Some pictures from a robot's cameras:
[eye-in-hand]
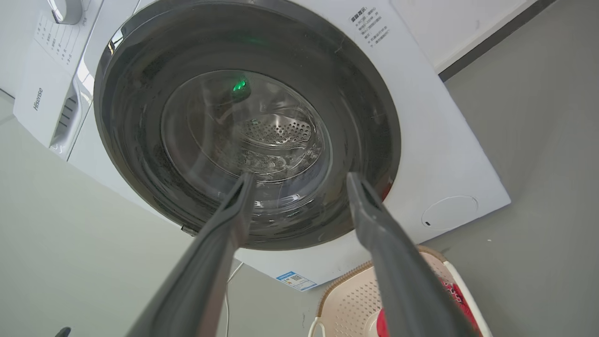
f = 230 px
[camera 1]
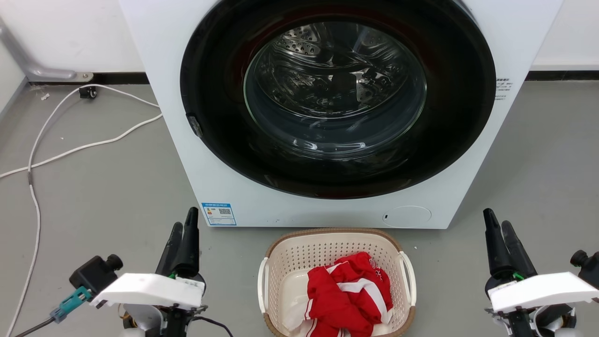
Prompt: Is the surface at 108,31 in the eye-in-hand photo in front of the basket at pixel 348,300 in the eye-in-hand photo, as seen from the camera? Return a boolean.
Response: True

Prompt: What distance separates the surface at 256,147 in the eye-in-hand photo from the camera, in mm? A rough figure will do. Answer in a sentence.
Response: The picture puts the surface at 256,147 in the eye-in-hand photo at a depth of 478 mm.

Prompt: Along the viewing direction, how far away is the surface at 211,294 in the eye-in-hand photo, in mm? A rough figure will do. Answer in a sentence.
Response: Along the camera's viewing axis, the surface at 211,294 in the eye-in-hand photo is 67 mm out.

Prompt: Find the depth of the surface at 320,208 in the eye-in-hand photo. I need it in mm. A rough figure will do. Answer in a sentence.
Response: Along the camera's viewing axis, the surface at 320,208 in the eye-in-hand photo is 468 mm out.

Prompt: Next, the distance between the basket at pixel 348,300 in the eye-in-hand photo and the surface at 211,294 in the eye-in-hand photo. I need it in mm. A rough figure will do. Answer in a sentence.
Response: Measured in 3D, the distance from the basket at pixel 348,300 in the eye-in-hand photo to the surface at 211,294 in the eye-in-hand photo is 581 mm.

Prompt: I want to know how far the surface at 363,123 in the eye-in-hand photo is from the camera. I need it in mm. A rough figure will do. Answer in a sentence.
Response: The surface at 363,123 in the eye-in-hand photo sits 332 mm from the camera.

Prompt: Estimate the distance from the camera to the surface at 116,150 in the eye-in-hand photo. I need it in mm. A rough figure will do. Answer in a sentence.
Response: Measured from the camera, the surface at 116,150 in the eye-in-hand photo is 407 mm away.

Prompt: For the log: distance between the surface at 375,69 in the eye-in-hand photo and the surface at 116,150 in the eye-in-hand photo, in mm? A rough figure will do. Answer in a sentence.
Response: The segment joining the surface at 375,69 in the eye-in-hand photo and the surface at 116,150 in the eye-in-hand photo has a length of 447 mm.

